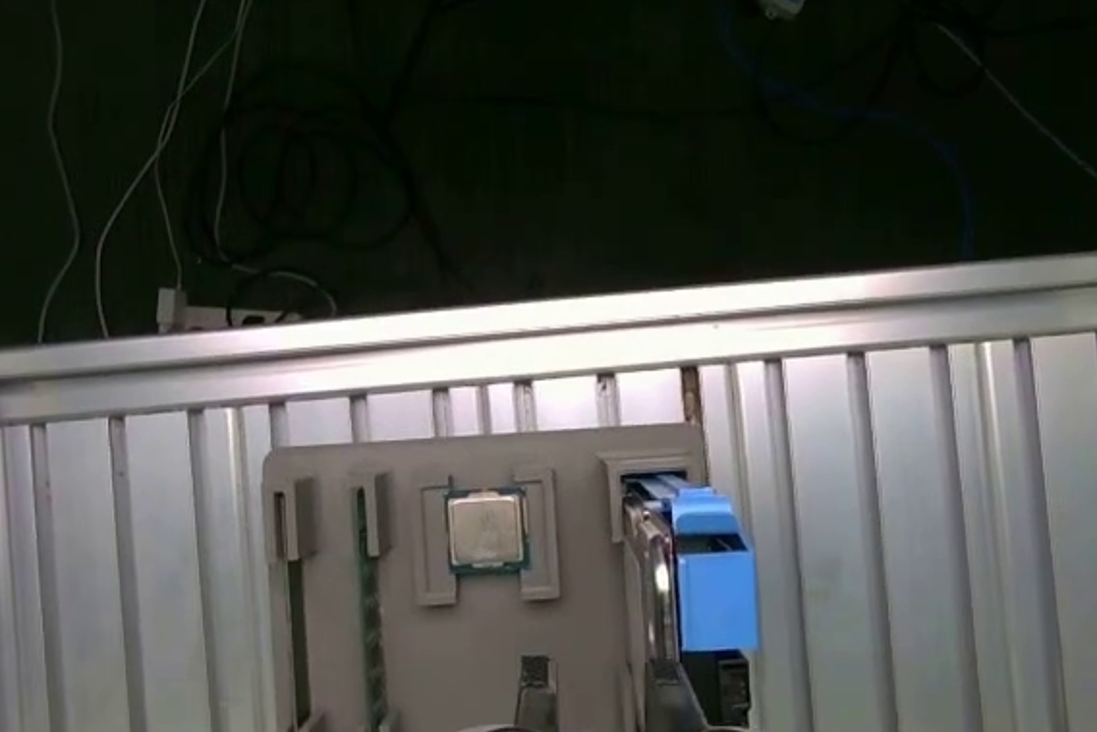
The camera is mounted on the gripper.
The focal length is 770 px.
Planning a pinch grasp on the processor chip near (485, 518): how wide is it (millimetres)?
~34 mm
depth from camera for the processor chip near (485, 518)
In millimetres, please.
~345 mm
